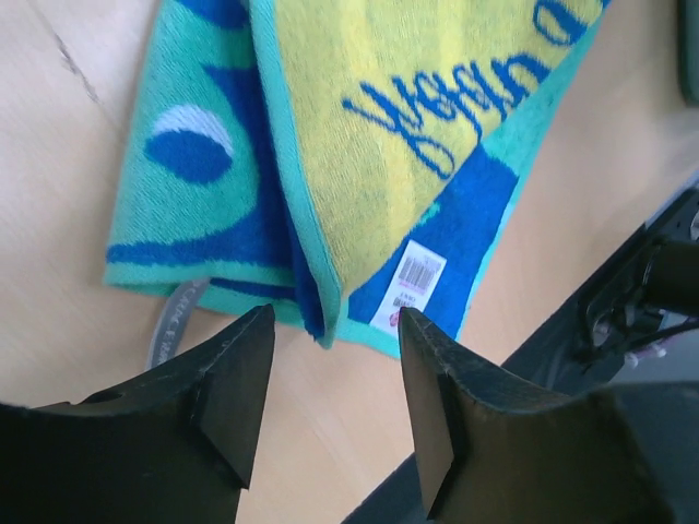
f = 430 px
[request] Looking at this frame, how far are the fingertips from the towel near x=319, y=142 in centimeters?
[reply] 6.4
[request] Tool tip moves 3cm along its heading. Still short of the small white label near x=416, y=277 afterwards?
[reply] Yes
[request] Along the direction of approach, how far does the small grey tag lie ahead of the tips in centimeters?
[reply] 1.1
